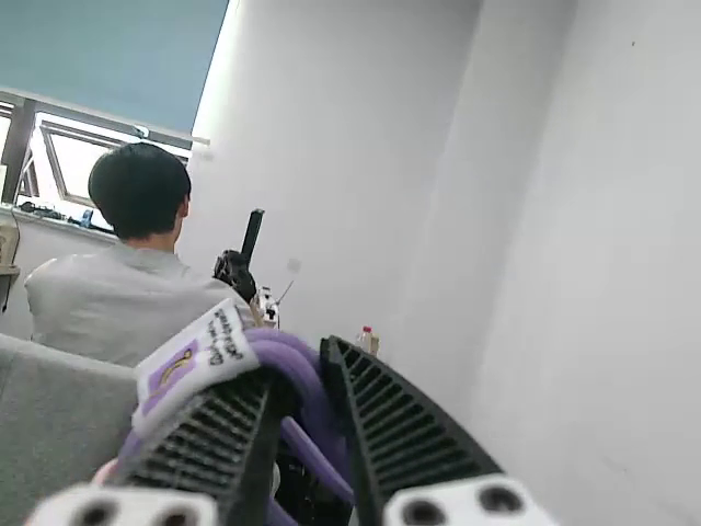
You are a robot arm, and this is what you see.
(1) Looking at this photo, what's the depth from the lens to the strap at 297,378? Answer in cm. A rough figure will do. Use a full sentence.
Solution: The photo places the strap at 297,378 at a depth of 12 centimetres.
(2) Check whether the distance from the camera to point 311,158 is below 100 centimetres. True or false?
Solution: False.
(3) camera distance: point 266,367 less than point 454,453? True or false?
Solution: False.
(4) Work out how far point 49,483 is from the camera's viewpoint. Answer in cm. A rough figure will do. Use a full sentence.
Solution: Point 49,483 lies at roughly 64 centimetres from the camera.
